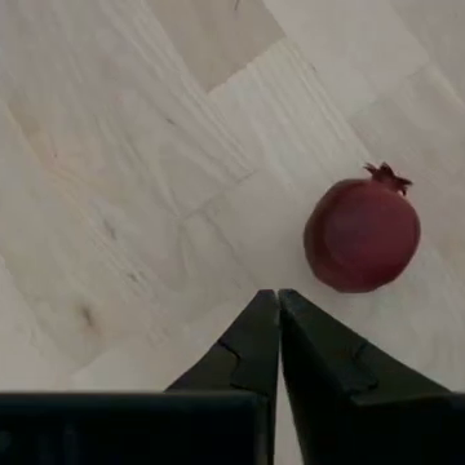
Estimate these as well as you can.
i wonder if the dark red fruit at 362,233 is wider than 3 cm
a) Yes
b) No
a
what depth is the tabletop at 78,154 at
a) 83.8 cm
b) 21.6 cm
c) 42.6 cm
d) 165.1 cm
b
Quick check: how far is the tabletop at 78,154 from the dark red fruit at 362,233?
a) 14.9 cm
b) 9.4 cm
a
